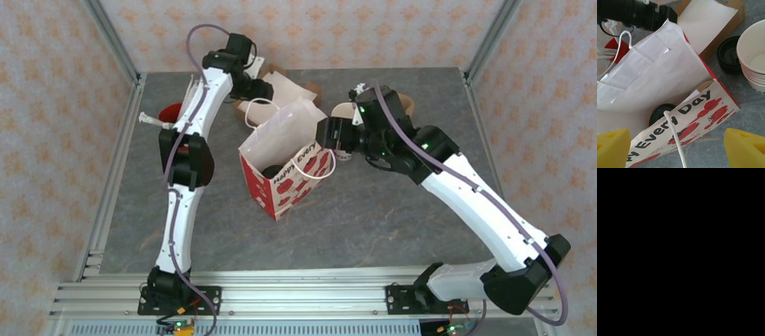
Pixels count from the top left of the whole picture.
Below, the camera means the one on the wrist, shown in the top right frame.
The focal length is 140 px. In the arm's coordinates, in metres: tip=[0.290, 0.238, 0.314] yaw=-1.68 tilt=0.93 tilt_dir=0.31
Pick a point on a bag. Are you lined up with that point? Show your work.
Bag: pixel (644, 73)
Spot straight below the gripper: (734, 134)
Offset right in the image ≈ -0.111 m
Offset up in the image ≈ 0.104 m
Image right, in the arm's axes = (cos(yaw), sin(yaw)) = (cos(-1.68), sin(-1.68)) = (-0.109, -0.994)
Image up, in the arm's axes = (-sin(yaw), cos(yaw)) = (0.994, -0.109)
Move = offset right × image right + offset up × image up = -0.111 × (-0.109, -0.994) + 0.104 × (0.994, -0.109) = (0.115, 0.099) m
Goal = tip + move = (0.290, 0.238) + (0.115, 0.099) = (0.405, 0.337) m
Length of the move = √(0.115² + 0.099²) = 0.152 m
Lined up (within 0.02 m)? 0.152 ≥ 0.02, so no
